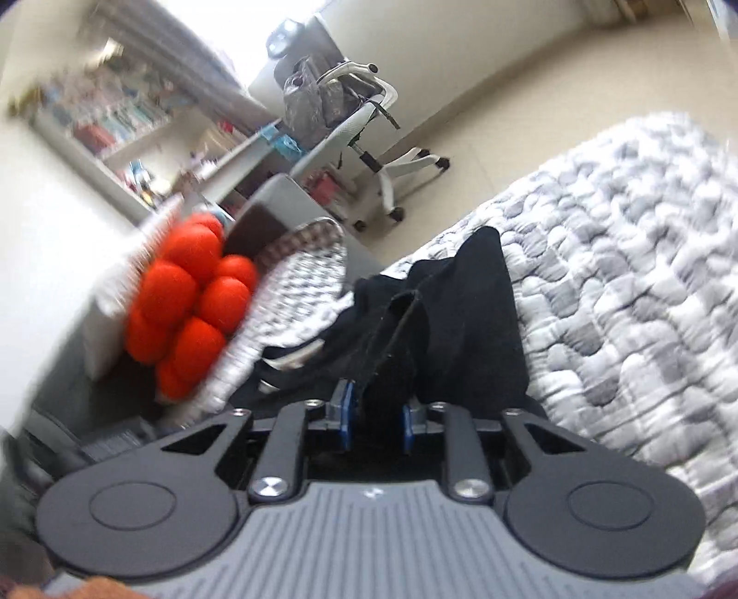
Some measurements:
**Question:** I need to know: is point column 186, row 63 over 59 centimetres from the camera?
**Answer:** yes

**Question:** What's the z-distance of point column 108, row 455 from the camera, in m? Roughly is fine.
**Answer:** around 0.15 metres

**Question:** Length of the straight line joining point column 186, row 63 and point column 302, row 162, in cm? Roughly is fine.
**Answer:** around 120 centimetres

